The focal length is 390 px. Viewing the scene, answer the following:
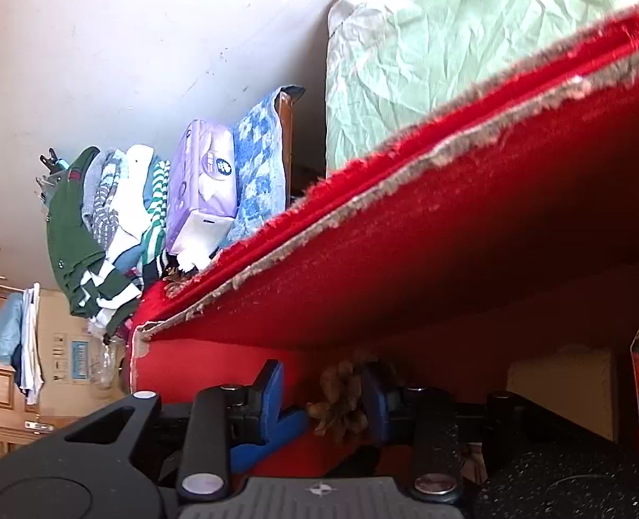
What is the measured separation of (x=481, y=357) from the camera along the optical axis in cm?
18.1

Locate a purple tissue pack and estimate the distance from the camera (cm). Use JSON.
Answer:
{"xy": [203, 182], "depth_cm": 43.5}

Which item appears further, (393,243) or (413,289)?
(413,289)

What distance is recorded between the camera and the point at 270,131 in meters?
0.437

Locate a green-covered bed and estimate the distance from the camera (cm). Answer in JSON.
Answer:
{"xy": [454, 45], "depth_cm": 23.9}

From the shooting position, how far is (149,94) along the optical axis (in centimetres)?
55.9

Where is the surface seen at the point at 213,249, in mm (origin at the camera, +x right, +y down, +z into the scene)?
(-129, -13, 472)

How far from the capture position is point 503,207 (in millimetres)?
87

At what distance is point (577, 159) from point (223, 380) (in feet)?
0.700

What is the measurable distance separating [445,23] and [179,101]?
46.8 cm

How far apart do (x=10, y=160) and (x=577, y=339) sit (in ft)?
3.273

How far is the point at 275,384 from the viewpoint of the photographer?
11.7 cm

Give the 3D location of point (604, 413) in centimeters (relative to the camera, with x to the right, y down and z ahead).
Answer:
(9.9, 5.2, 10.3)

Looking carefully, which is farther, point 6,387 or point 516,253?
point 6,387

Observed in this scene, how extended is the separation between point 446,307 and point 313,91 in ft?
1.549

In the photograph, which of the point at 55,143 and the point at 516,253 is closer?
the point at 516,253

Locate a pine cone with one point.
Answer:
[340, 402]

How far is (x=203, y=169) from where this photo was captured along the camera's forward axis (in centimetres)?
44.6

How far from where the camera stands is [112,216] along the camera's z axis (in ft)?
1.651

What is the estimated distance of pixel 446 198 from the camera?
0.273 feet
